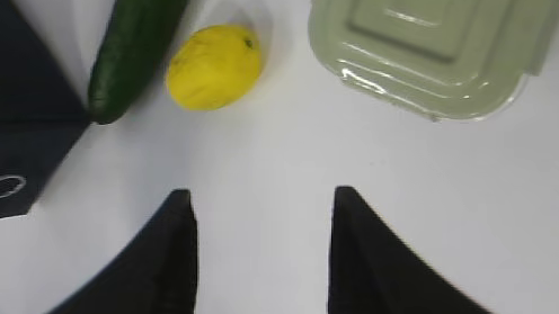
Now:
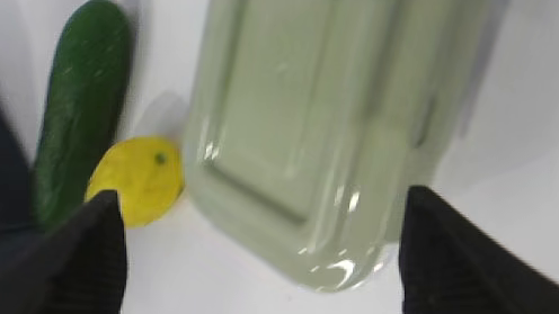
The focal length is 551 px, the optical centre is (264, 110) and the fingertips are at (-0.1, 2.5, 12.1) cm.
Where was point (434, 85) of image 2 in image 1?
out of view
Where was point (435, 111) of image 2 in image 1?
out of view
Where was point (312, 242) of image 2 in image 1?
[461, 76]
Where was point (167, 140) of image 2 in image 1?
[247, 30]
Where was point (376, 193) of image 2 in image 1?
[524, 32]
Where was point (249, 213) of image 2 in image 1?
[391, 60]
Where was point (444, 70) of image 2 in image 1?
out of view
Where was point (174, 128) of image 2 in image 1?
[250, 22]
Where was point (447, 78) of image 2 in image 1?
out of view
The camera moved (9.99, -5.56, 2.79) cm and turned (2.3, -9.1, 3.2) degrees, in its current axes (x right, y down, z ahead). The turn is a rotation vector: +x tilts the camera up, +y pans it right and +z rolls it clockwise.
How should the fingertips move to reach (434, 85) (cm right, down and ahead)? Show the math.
Same point in image 1: out of view, so can't triangulate
Estimated depth ≈ 16.9 cm
Right of the camera = (x - centre x) * depth / focal length = (434 - 264) * 16.9 / 551 = 5.2 cm
Down from the camera = (y - centre y) * depth / focal length = (85 - 110) * 16.9 / 551 = -0.8 cm
Offset = (right, down, depth) - fingertips = (5.2, -0.8, 16.9) - (-0.1, 2.5, 12.1) = (5.3, -3.3, 4.8) cm
Between the fingers? no
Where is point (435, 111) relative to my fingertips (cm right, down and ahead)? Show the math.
Same point in image 1: out of view, so can't triangulate
Estimated depth ≈ 17.3 cm
Right of the camera = (x - centre x) * depth / focal length = (435 - 264) * 17.3 / 551 = 5.4 cm
Down from the camera = (y - centre y) * depth / focal length = (111 - 110) * 17.3 / 551 = 0.0 cm
Offset = (right, down, depth) - fingertips = (5.4, 0.0, 17.3) - (-0.1, 2.5, 12.1) = (5.5, -2.5, 5.2) cm
Between the fingers? no
